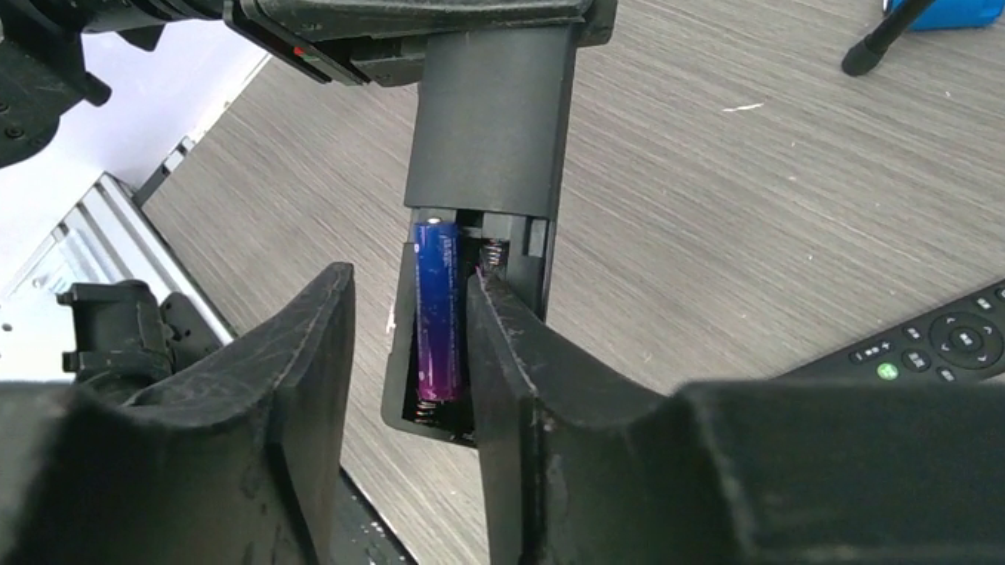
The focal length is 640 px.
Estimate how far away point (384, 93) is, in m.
0.585
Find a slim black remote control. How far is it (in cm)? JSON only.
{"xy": [979, 336], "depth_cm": 32.3}
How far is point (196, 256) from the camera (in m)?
0.604
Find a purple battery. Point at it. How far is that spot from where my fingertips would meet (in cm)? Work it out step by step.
Where the fingertips would meet: at (409, 284), depth ≈ 14.9 cm
Purple battery: at (438, 354), depth ≈ 14.9 cm
Ahead = object depth - fingertip depth = 14.9 - 14.9 = 0.0 cm
Right of the fingertips ≈ 0.7 cm
Down from the fingertips ≈ 1.6 cm
Distance = sqrt(ahead^2 + right^2 + down^2) = sqrt(0.0^2 + 0.7^2 + 1.6^2) = 1.7 cm
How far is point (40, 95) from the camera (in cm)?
23.1
